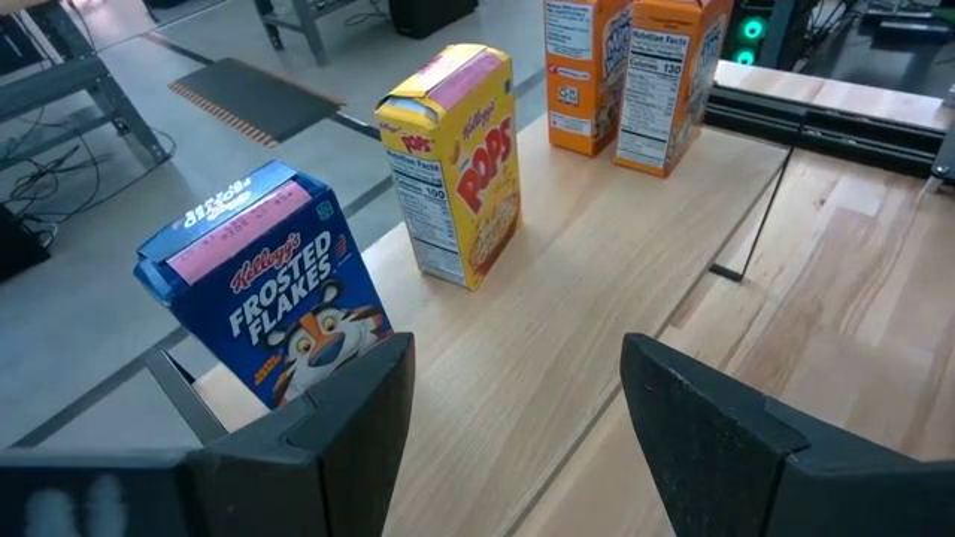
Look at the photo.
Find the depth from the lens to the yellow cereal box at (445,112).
22.5 centimeters
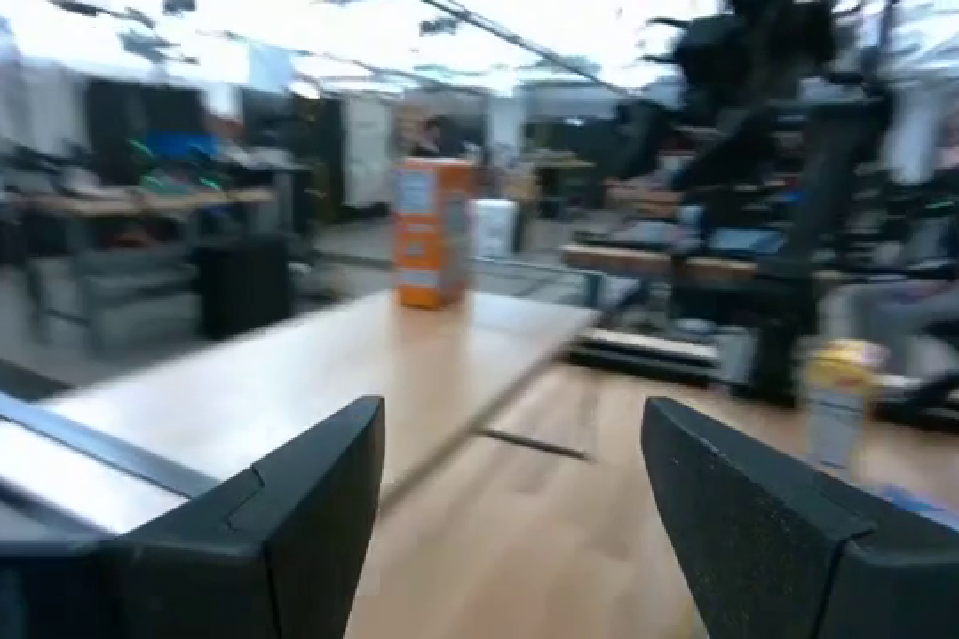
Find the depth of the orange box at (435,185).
46.1 centimeters
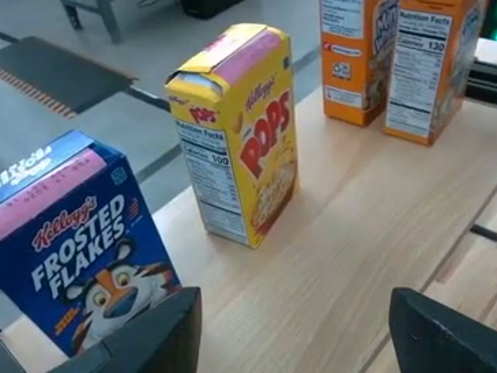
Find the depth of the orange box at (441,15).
28.4 centimeters
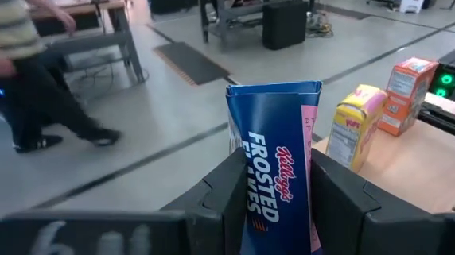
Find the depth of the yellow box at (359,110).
29.9 centimeters
